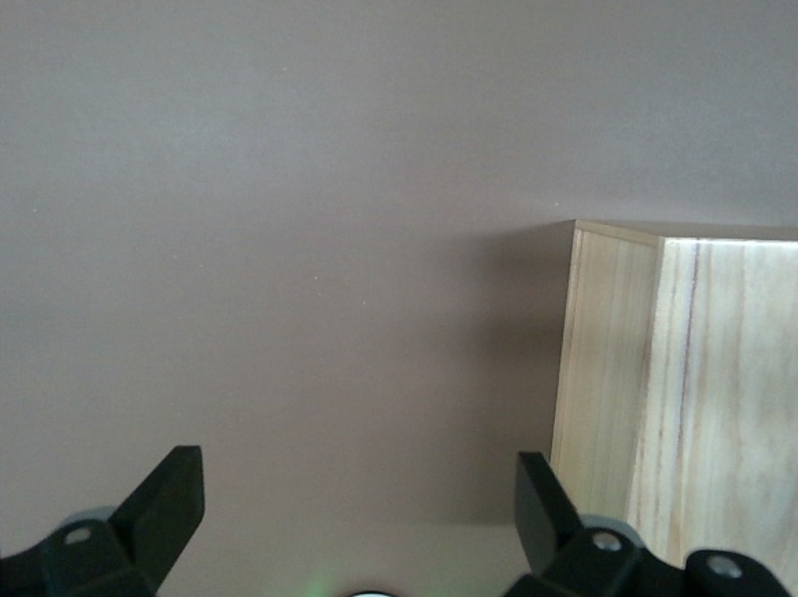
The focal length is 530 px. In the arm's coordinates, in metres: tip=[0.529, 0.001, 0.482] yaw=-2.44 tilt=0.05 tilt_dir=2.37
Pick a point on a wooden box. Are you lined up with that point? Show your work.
Wooden box: at (691, 401)
Where the gripper would land: (382, 277)
Offset right in the picture ≈ 0.268 m
Offset up in the picture ≈ -0.087 m
Picture right, in the arm's axes = (cos(yaw), sin(yaw)) = (cos(-2.44), sin(-2.44)) = (-0.764, -0.645)
Picture up, in the arm's axes = (-sin(yaw), cos(yaw)) = (0.645, -0.764)
Move = offset right × picture right + offset up × picture up = 0.268 × (-0.764, -0.645) + (-0.087) × (0.645, -0.764) = (-0.261, -0.106) m
Target = tip + move = (0.529, 0.001) + (-0.261, -0.106) = (0.268, -0.105) m
Distance to move = √((-0.261)² + (-0.106)²) = 0.282 m
Lined up (within 0.02 m)? 0.282 ≥ 0.02, so no
